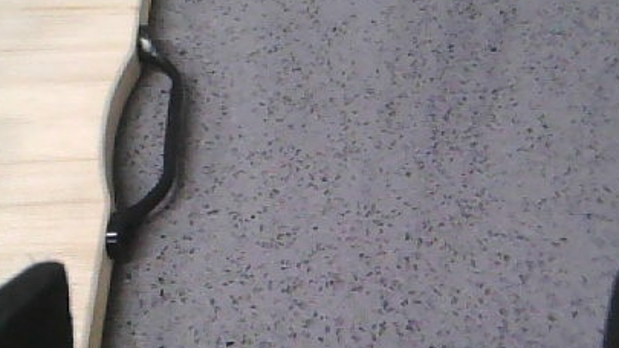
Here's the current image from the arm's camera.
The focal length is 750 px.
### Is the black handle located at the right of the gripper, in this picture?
No

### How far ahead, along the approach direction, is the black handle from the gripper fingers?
15.1 centimetres

